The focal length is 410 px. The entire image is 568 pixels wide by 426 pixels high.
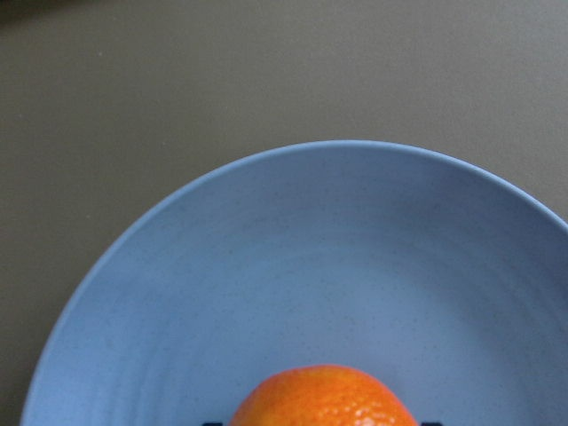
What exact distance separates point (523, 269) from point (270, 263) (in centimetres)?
9.7

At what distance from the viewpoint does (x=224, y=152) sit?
0.19m

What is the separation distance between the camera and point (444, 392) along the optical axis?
0.526ft

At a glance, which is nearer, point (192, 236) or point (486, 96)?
point (192, 236)

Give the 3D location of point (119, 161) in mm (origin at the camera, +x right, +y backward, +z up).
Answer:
(-75, -185, 22)

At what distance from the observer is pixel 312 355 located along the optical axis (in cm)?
16.3

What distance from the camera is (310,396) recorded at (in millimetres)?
123

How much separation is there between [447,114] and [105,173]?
158 millimetres

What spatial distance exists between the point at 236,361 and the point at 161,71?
135 mm

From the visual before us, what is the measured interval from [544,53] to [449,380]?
6.14 inches

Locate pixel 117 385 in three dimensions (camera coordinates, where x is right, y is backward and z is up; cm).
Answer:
(-6.1, -15.0, -6.4)

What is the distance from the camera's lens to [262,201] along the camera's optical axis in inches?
6.30

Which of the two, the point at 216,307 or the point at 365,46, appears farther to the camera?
the point at 365,46

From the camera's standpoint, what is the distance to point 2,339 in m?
0.17

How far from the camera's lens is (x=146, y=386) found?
155 mm

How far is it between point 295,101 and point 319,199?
54 mm

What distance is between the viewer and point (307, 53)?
0.19m

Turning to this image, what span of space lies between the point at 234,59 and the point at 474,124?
0.377ft

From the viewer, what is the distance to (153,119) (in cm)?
18.8

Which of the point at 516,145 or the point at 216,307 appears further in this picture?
the point at 516,145

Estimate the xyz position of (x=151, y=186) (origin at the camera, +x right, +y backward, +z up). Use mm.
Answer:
(-60, -183, 11)
